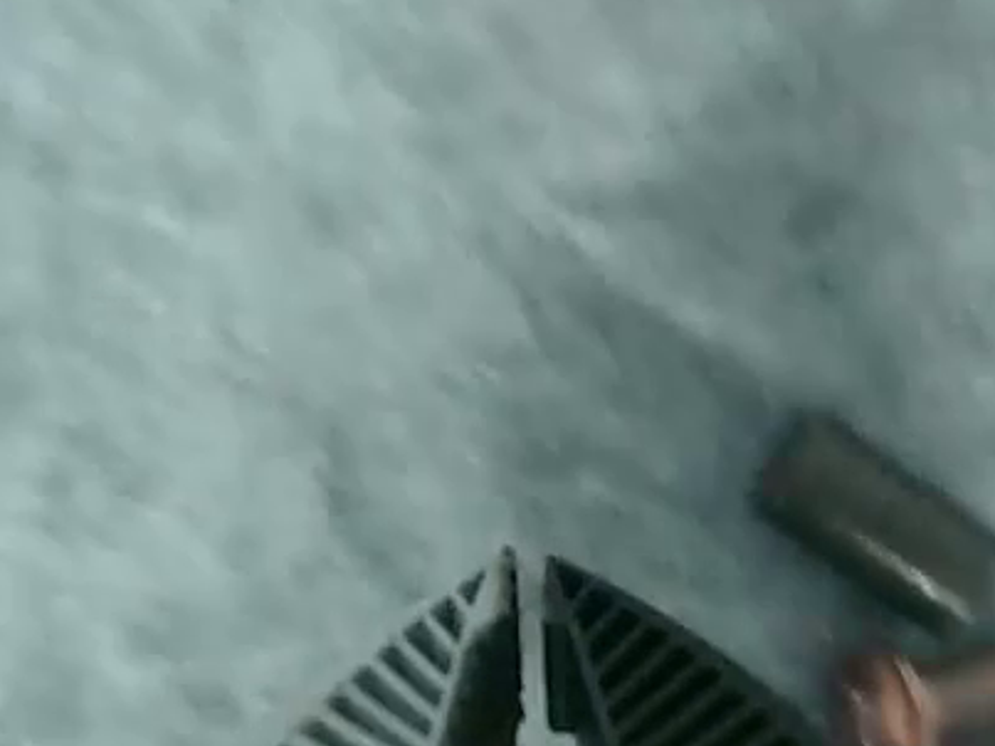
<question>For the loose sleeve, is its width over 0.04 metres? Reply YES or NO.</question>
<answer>NO.</answer>
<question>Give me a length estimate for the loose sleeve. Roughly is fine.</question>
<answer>0.04 metres.</answer>
